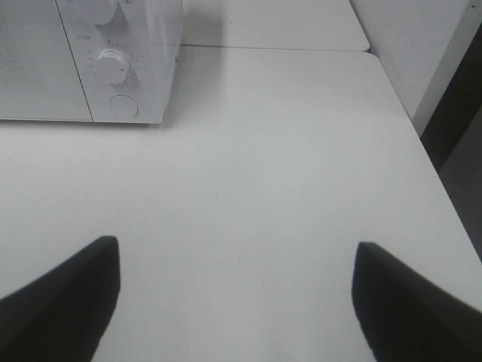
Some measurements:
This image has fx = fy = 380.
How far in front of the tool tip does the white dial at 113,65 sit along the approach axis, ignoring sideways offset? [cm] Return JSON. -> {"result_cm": 34.9}
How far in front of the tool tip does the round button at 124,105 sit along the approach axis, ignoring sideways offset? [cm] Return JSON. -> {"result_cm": 39.1}
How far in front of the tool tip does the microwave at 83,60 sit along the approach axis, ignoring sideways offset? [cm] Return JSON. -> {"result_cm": 36.5}
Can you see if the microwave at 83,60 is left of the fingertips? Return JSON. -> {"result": true}
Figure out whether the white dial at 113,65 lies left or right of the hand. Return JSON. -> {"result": "left"}
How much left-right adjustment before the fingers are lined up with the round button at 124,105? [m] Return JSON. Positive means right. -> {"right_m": -0.144}
